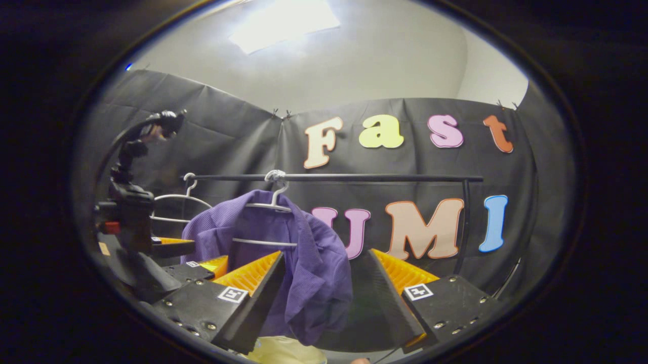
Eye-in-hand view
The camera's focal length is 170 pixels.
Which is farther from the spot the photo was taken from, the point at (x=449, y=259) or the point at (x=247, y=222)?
The point at (x=449, y=259)
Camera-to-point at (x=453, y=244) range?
474 millimeters
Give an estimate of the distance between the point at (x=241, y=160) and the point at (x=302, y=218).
721 millimeters
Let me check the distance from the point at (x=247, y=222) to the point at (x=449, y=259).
768 millimeters
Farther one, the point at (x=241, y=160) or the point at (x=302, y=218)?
The point at (x=241, y=160)
